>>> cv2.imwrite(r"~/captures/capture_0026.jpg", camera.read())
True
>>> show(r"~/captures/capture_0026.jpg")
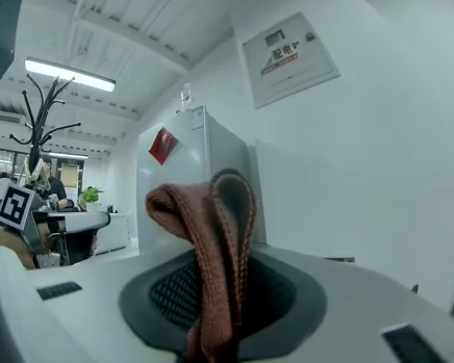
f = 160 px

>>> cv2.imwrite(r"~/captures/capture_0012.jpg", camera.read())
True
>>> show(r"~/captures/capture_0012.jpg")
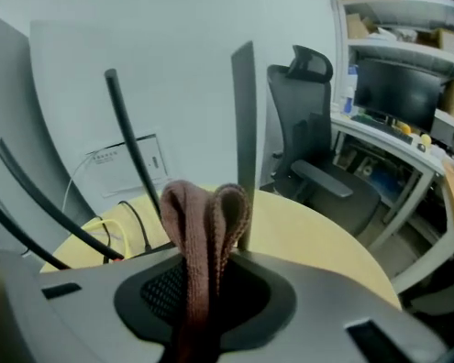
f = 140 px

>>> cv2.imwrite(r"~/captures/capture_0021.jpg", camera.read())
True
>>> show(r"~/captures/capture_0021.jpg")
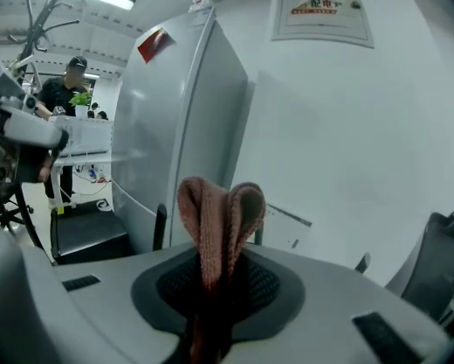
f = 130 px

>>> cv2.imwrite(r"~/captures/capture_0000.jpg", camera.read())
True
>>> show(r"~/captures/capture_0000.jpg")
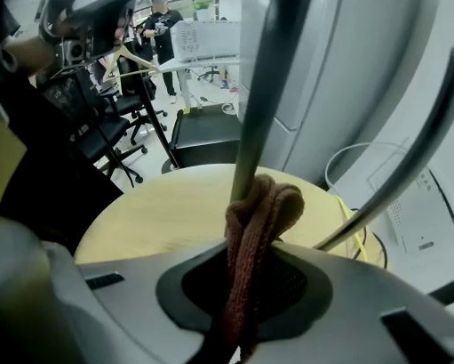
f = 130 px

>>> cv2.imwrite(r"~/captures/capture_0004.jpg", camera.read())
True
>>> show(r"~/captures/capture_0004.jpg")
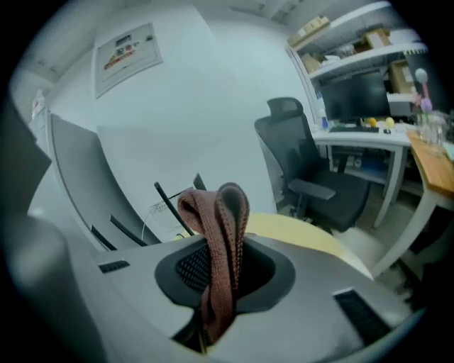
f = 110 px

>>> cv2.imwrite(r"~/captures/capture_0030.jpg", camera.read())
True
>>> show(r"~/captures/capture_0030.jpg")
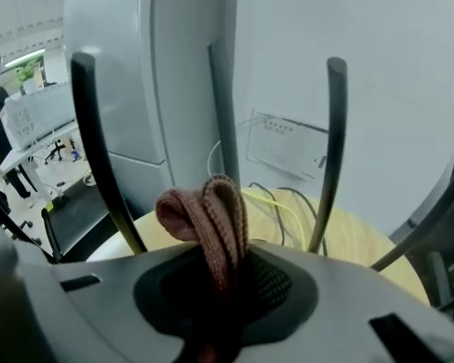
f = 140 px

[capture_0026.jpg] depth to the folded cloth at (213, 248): 8.6 centimetres
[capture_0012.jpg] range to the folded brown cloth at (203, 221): 7.9 centimetres
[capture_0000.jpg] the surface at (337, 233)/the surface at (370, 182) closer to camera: the surface at (337, 233)
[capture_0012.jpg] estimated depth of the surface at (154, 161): 46.3 centimetres
